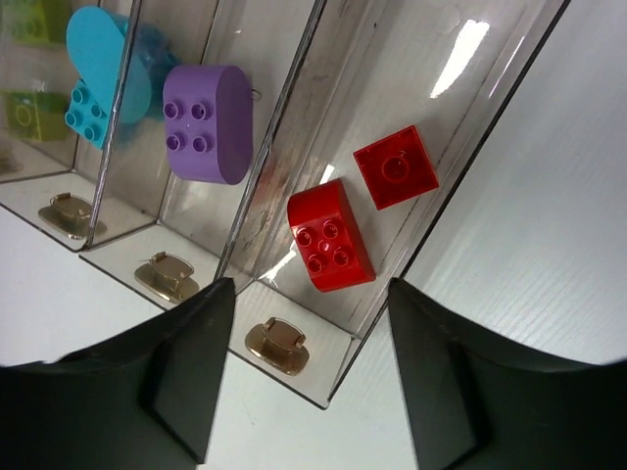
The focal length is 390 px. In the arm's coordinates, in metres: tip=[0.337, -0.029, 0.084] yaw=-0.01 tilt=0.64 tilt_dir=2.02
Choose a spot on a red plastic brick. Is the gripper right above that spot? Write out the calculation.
Red plastic brick: at (325, 230)
Spot straight below the gripper: (348, 240)
Error right in the image ≈ -0.012 m
Error up in the image ≈ 0.005 m
Image right, in the arm's axes = (cos(yaw), sin(yaw)) = (cos(-0.01), sin(-0.01)) = (1.000, -0.010)
Image up, in the arm's axes = (-sin(yaw), cos(yaw)) = (0.010, 1.000)
Move = error right × image right + error up × image up = -0.012 × (1.000, -0.010) + 0.005 × (0.010, 1.000) = (-0.012, 0.005) m
New position = tip + move = (0.337, -0.029) + (-0.012, 0.005) = (0.325, -0.024) m
Distance to move = √((-0.012)² + 0.005²) = 0.013 m
Lined up (within 0.02 m)? 0.013 < 0.02, so yes
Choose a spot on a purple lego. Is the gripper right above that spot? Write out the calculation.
Purple lego: at (208, 98)
Spot straight below the gripper: (348, 240)
Error right in the image ≈ -0.067 m
Error up in the image ≈ 0.072 m
Image right, in the arm's axes = (cos(yaw), sin(yaw)) = (cos(-0.01), sin(-0.01)) = (1.000, -0.010)
Image up, in the arm's axes = (-sin(yaw), cos(yaw)) = (0.010, 1.000)
Move = error right × image right + error up × image up = -0.067 × (1.000, -0.010) + 0.072 × (0.010, 1.000) = (-0.066, 0.073) m
New position = tip + move = (0.337, -0.029) + (-0.066, 0.073) = (0.271, 0.044) m
Distance to move = √((-0.066)² + 0.073²) = 0.098 m
Lined up (within 0.02 m)? 0.098 ≥ 0.02, so no
